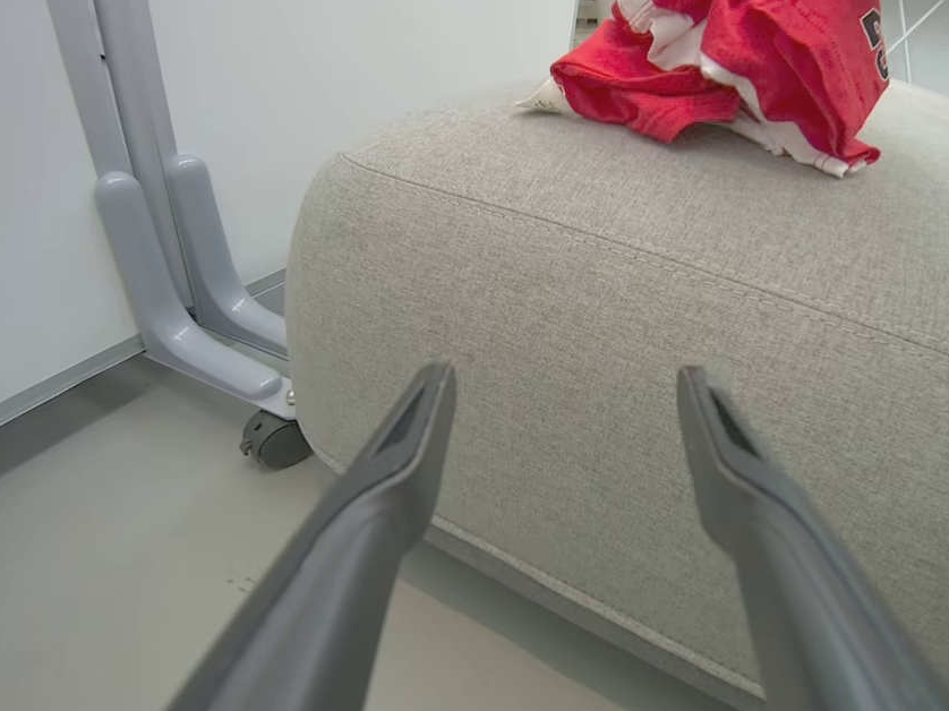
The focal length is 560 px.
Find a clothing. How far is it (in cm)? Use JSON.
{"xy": [731, 53], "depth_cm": 26.2}
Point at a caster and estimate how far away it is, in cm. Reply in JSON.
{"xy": [275, 438], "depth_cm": 51.0}
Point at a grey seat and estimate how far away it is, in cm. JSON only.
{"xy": [731, 336], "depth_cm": 23.9}
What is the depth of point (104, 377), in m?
0.59
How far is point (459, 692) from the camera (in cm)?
39.0
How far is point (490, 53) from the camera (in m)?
0.94
